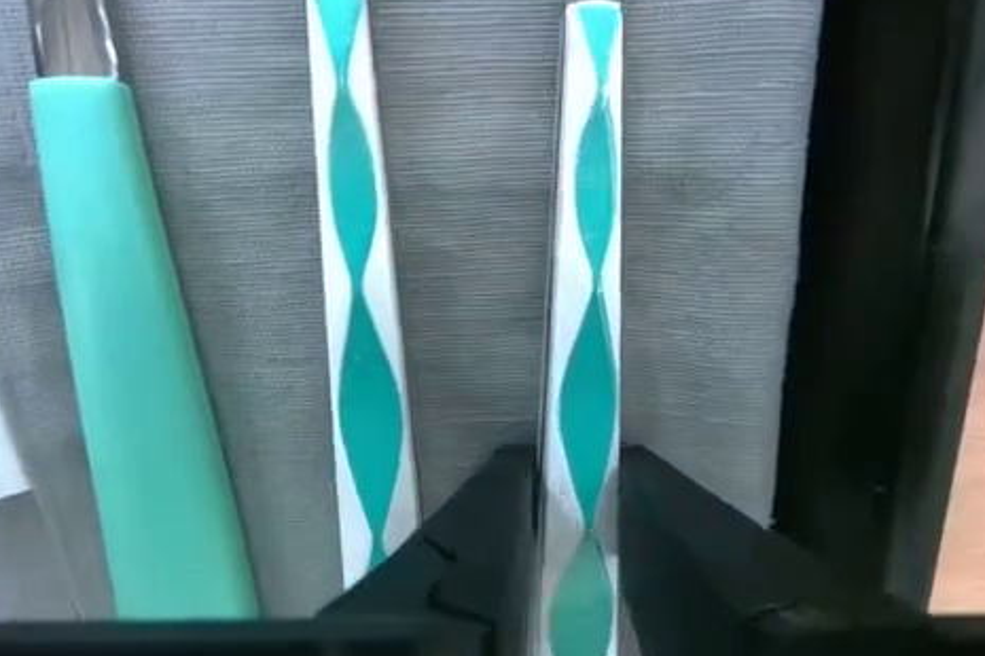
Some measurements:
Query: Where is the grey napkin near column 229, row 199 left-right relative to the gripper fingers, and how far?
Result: left by 0.051 meters
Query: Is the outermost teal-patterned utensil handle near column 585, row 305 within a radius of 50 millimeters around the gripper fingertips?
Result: yes
